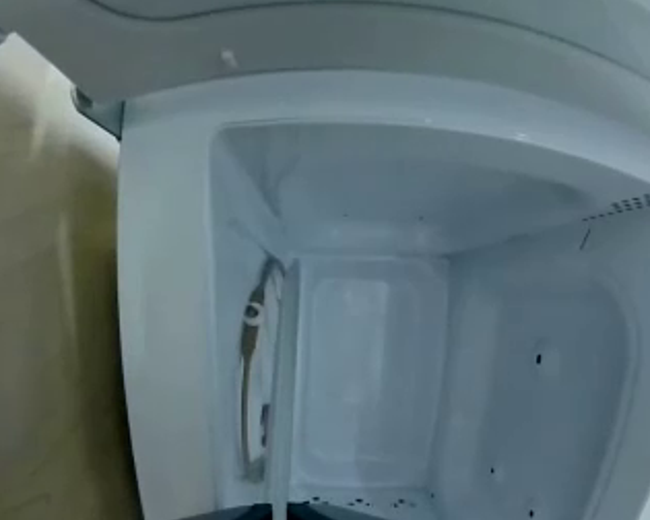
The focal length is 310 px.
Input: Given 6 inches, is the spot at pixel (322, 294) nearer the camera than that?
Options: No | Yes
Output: No
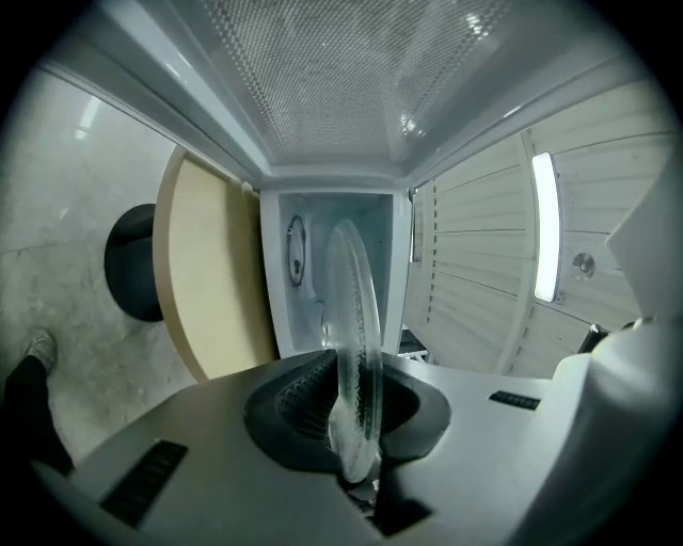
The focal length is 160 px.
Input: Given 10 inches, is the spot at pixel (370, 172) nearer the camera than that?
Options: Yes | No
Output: Yes
